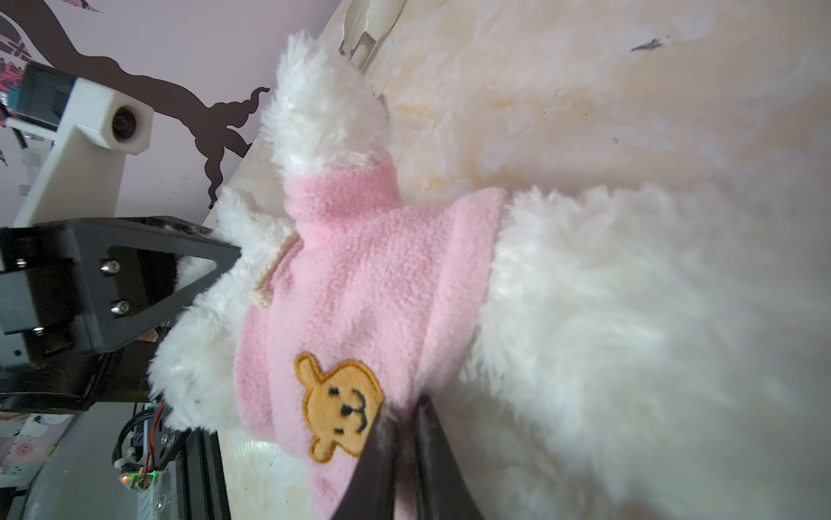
> Going 13 mm along the direction the fingers point: short of the pink hoodie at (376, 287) still?
a) No
b) Yes
b)
> From the fingertips, how would one move along the gripper's axes to arrive at the teddy bear at (607, 327)?
a) left by 46 mm, then down by 43 mm, then back by 12 mm
b) right by 46 mm, then up by 43 mm, then back by 12 mm
c) left by 46 mm, then up by 43 mm, then back by 12 mm
d) right by 46 mm, then down by 43 mm, then back by 12 mm
b)
> Left or right of the claw is the sleeve?
a) left
b) right
a)
